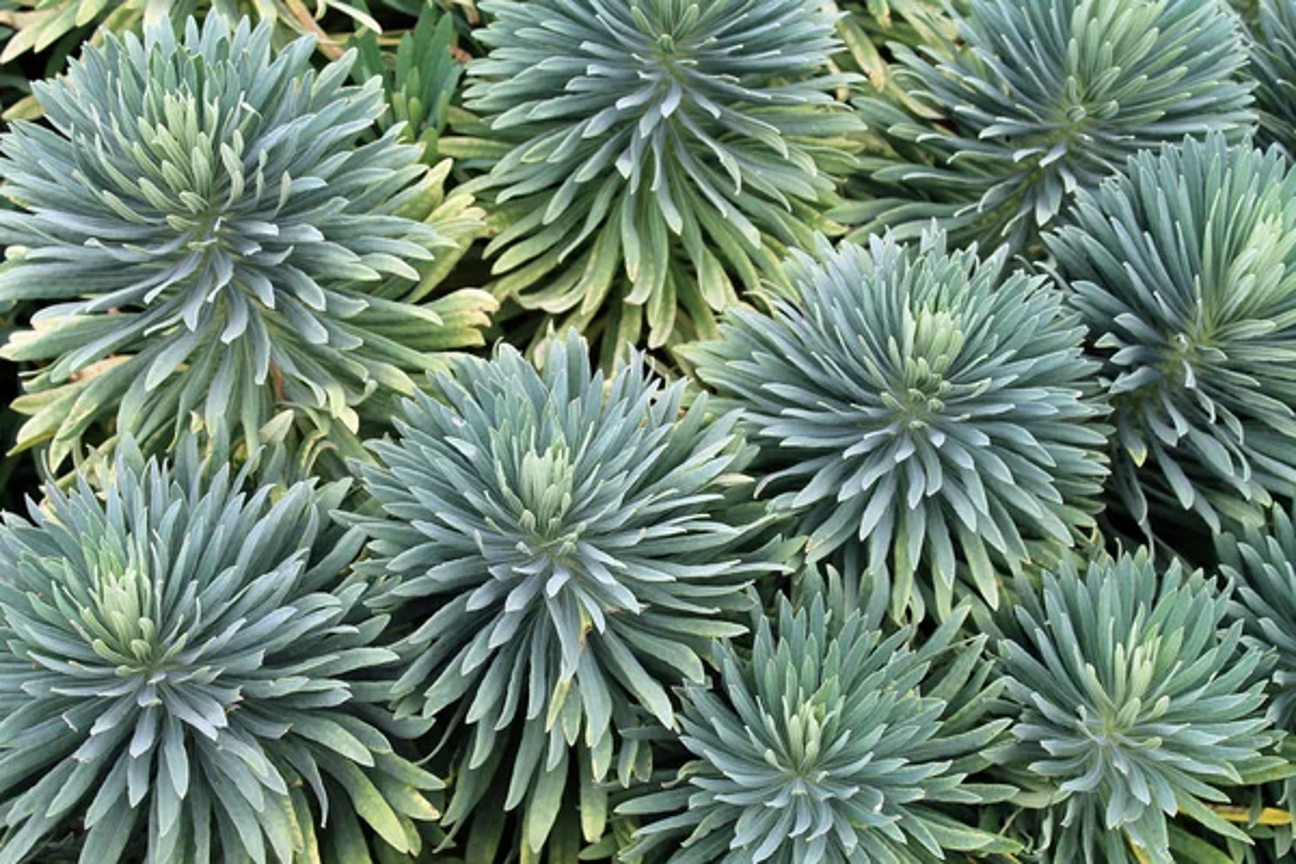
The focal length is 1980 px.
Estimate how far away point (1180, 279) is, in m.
0.802
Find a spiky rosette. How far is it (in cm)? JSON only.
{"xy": [556, 567], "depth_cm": 70.5}
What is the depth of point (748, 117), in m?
0.864
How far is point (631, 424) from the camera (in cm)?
73.1
